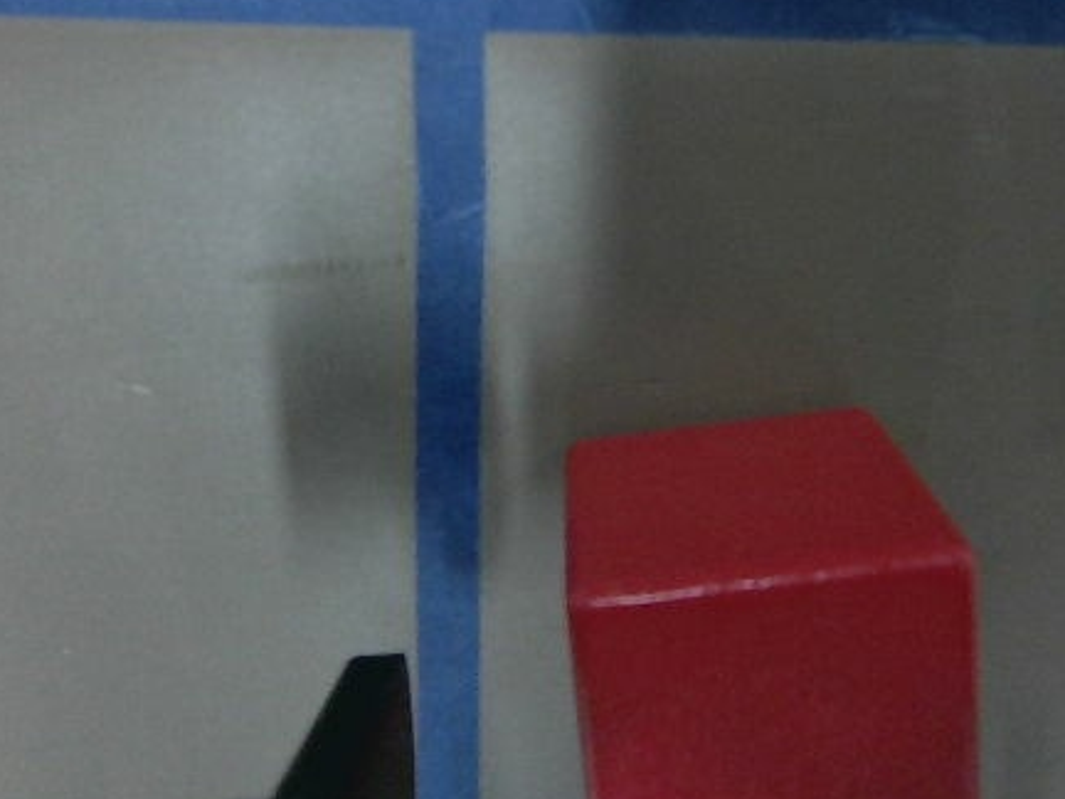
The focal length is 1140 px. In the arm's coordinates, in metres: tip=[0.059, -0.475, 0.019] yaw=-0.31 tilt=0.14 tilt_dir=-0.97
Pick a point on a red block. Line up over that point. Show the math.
Red block: pixel (772, 580)
Spot straight below the gripper: (751, 673)
Error right in the picture ~ 0.000 m
Error up in the picture ~ 0.022 m
Picture right, in the arm's axes = (cos(yaw), sin(yaw)) = (cos(-0.31), sin(-0.31)) = (0.952, -0.305)
Picture up, in the arm's axes = (-sin(yaw), cos(yaw)) = (0.305, 0.952)
Move = error right * picture right + error up * picture up = 0.000 * (0.952, -0.305) + 0.022 * (0.305, 0.952) = (0.007, 0.021) m
Goal = tip + move = (0.059, -0.475) + (0.007, 0.021) = (0.066, -0.454) m
Distance to move = sqrt(0.007**2 + 0.021**2) = 0.022 m
Lined up before the move (within 0.02 m)? 0.022 >= 0.02, so no
